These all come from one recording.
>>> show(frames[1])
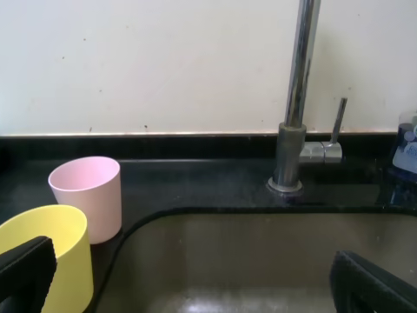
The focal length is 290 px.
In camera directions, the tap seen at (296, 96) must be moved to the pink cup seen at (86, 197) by 25.3 centimeters left, 12.7 centimeters down and 9.2 centimeters back.
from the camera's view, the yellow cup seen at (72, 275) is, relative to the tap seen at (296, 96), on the left.
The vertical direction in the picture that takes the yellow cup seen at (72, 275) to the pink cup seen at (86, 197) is up.
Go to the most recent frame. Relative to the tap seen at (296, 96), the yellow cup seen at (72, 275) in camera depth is closer.
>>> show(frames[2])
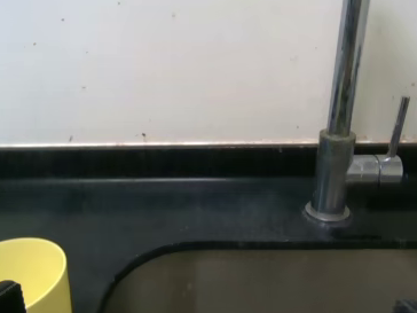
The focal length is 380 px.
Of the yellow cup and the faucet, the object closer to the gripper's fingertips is the yellow cup.
